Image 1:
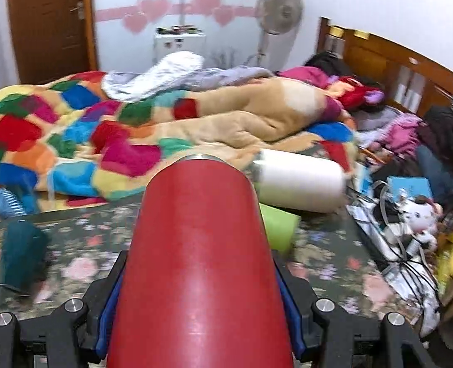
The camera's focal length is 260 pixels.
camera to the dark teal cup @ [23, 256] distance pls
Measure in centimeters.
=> 23.1 centimetres
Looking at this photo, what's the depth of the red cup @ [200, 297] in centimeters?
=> 6.4 centimetres
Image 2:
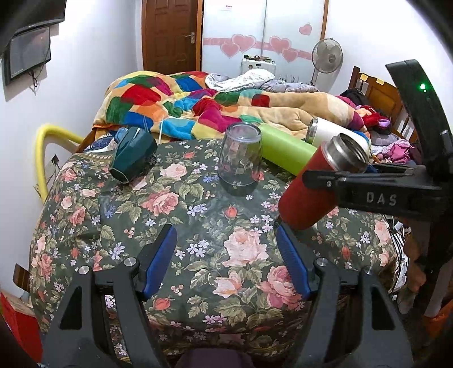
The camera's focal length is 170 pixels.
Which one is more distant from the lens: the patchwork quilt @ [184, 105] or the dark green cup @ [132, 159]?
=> the patchwork quilt
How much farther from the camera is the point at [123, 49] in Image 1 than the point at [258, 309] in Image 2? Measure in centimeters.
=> 158.4 centimetres
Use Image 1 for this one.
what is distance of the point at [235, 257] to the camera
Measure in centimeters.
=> 7.7 centimetres
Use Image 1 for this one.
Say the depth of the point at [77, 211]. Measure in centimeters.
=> 48.0 centimetres
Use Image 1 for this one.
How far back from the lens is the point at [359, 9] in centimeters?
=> 112.7 centimetres
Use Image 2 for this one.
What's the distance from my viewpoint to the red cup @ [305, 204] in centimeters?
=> 16.9 centimetres
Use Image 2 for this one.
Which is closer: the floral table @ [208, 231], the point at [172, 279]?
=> the point at [172, 279]
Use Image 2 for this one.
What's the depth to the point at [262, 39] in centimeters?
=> 151.1 centimetres
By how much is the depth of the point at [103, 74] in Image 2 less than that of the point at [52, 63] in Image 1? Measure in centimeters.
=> 72.9 centimetres
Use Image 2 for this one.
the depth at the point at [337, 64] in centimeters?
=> 125.6 centimetres
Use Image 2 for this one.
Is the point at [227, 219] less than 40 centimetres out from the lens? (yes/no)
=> yes
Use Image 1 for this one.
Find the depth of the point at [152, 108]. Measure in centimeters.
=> 76.3 centimetres
